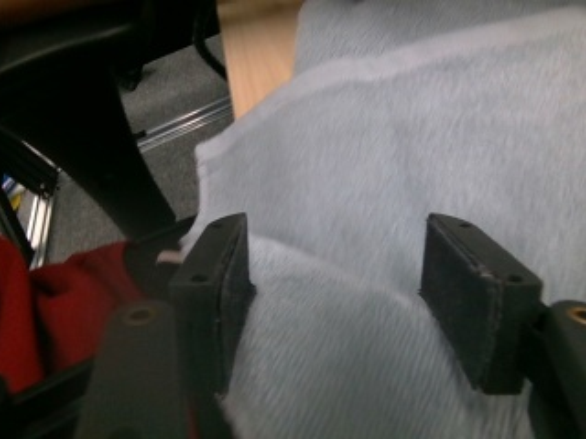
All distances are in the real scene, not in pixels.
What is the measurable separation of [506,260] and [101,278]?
0.783 ft

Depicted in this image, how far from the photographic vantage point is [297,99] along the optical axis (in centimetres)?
19.9

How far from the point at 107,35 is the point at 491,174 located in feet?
0.82

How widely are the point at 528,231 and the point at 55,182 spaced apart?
1712 millimetres

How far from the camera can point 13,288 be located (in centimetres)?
22.4

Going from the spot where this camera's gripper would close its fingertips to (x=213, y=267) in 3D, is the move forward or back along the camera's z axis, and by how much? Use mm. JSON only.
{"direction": "back", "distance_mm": 31}

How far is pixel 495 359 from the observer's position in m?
0.08

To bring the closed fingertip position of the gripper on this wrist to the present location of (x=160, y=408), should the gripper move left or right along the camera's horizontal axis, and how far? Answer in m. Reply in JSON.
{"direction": "left", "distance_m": 0.028}

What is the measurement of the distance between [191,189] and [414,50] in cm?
110.2

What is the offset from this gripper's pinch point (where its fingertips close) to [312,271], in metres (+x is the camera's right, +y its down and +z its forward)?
(-0.005, 0.012, 0.027)

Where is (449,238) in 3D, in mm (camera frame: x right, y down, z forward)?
(37, 5, 94)

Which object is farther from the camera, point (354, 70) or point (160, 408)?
point (354, 70)

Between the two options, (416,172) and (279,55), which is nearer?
(416,172)

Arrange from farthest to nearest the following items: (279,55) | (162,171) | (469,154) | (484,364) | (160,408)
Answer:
(162,171)
(279,55)
(469,154)
(484,364)
(160,408)

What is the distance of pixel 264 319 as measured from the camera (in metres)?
0.12

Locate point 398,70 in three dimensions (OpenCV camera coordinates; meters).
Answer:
(0.054, -0.077, 0.203)

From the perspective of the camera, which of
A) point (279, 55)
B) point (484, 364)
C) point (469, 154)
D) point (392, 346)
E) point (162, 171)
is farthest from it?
point (162, 171)

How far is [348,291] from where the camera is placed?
0.422 ft

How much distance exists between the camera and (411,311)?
115 mm

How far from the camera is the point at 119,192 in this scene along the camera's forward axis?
0.40 metres

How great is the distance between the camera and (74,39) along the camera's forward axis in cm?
26.2

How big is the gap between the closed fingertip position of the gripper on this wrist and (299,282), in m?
0.03

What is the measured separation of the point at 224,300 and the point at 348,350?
0.05m

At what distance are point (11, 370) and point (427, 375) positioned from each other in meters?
0.19

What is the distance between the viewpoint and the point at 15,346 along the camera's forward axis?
196mm

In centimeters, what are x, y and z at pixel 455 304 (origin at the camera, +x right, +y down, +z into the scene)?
(3.7, 1.9, 8.9)

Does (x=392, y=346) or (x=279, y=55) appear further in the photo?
(x=279, y=55)
